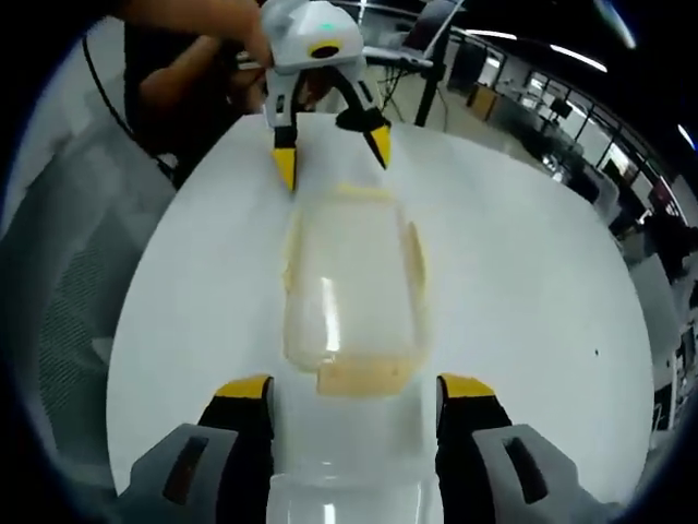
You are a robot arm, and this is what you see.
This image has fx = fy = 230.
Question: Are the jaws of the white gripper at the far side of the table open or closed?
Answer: Open

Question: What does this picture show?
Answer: It shows two yellow-tipped grippers on opposite sides of a clear rectangular item on a white table in an office-like room.

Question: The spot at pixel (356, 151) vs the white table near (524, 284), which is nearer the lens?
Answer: The white table near (524, 284)

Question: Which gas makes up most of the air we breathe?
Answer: Nitrogen

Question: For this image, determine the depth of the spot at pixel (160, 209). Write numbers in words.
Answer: Twenty-one centimetres

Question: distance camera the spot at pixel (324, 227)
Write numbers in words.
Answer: Twenty-two centimetres

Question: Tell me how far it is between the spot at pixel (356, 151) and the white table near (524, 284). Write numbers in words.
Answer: Twenty-nine centimetres

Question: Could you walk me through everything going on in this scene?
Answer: A wide-angle camera looks over a white table, with a gripper's dark, yellow-tipped fingers at the bottom edge and a clear, shallow rectangular item with tan edges lying in the middle. Across the table, a person is holding a second white gripper that also has yellow tips. Behind them is an office-like room with desks, windows and bright ceiling lights.

